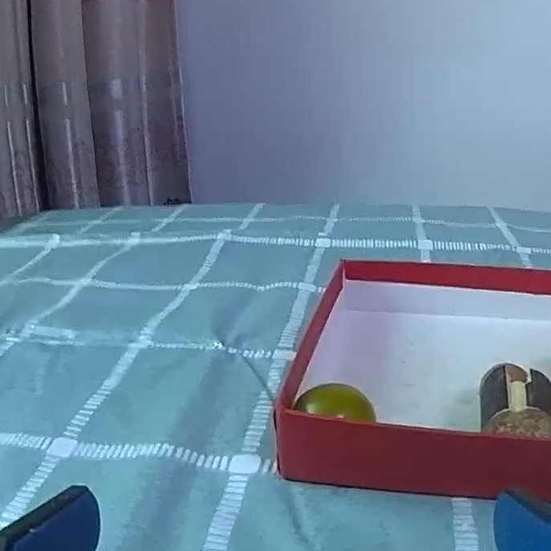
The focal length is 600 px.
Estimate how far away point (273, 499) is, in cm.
23.1
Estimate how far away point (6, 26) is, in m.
0.80
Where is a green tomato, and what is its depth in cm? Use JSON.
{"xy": [330, 400], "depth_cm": 23.9}
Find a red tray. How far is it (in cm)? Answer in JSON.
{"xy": [405, 332], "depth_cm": 36.0}
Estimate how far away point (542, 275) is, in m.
0.37
